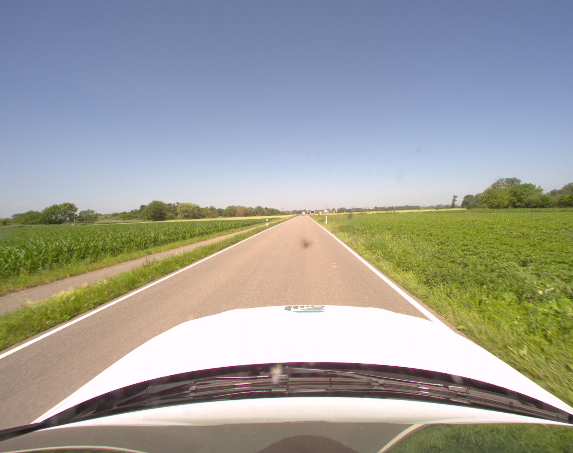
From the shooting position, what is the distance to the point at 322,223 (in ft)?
104

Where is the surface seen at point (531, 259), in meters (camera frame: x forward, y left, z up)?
(6.22, -6.47, -0.86)

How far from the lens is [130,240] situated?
48.6 feet

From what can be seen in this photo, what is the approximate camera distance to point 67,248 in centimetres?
1103

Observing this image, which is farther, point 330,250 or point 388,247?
point 330,250

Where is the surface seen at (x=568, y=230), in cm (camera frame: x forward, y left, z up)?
(1266, -1545, -23)

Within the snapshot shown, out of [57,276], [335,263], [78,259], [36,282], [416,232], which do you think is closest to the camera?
[335,263]

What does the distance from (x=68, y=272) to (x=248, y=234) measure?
1047cm

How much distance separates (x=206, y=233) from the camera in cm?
2337

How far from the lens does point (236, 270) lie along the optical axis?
7107 mm

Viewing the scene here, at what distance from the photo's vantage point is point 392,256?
6.98 m

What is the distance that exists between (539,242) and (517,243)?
0.91 meters

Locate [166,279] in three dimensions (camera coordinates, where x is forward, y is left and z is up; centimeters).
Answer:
(665, 304, -132)

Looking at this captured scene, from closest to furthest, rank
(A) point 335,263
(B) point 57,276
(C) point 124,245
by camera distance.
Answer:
(A) point 335,263 → (B) point 57,276 → (C) point 124,245

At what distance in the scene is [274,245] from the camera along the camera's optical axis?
38.8 feet

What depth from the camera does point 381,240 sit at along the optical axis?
10.0 meters

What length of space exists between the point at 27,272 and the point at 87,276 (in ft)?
6.60

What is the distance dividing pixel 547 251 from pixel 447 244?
9.82 ft

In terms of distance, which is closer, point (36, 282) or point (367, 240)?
point (36, 282)

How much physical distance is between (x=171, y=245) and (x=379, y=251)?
12.6 metres

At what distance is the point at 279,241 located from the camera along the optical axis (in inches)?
522

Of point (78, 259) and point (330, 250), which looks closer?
point (330, 250)

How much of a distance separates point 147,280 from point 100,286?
1035 mm
